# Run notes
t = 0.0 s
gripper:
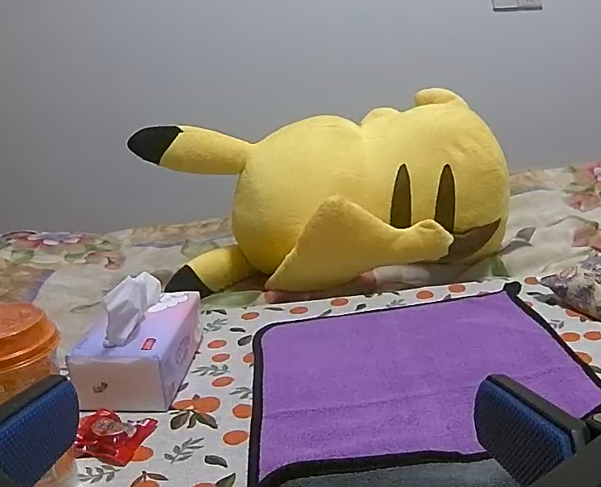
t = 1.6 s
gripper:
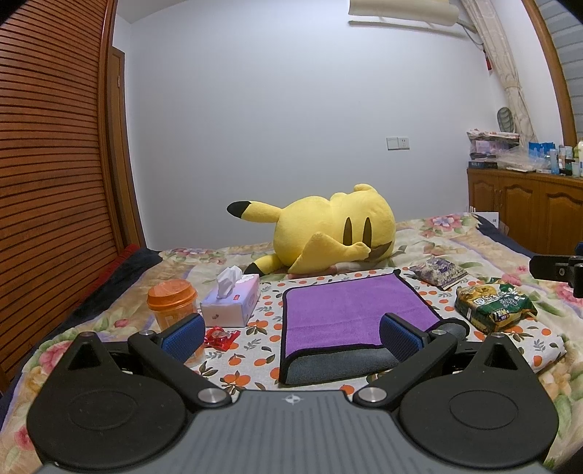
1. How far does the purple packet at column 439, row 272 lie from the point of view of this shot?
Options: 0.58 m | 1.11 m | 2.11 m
0.58 m
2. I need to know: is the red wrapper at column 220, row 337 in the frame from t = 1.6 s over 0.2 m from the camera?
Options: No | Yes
Yes
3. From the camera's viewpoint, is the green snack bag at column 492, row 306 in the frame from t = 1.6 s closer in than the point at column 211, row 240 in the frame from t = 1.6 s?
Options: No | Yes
Yes
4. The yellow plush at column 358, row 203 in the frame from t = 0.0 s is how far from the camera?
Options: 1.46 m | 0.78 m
0.78 m
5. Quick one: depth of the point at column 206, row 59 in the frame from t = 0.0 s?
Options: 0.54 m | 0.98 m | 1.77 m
1.77 m
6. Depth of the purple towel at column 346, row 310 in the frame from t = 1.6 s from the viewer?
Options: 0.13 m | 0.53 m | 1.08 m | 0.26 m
0.53 m
